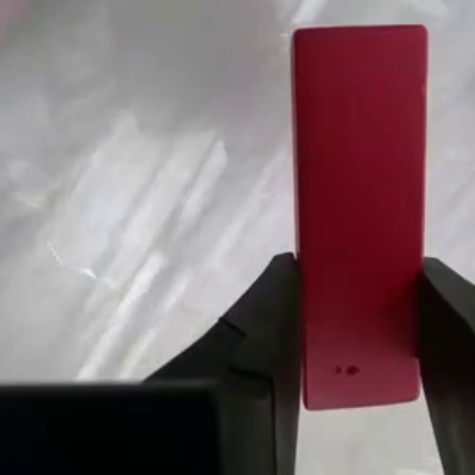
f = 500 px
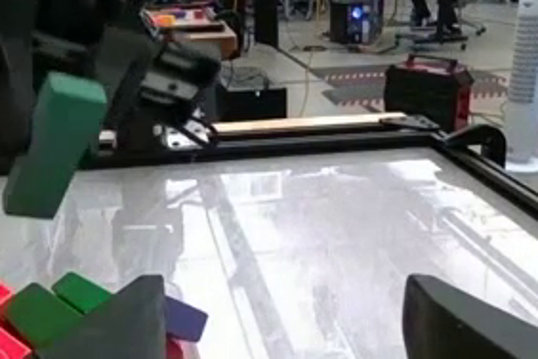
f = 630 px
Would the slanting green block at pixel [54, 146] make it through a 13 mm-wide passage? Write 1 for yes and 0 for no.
0
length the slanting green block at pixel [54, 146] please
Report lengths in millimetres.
67
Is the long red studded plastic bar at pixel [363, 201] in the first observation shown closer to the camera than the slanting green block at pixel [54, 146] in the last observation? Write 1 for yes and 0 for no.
1
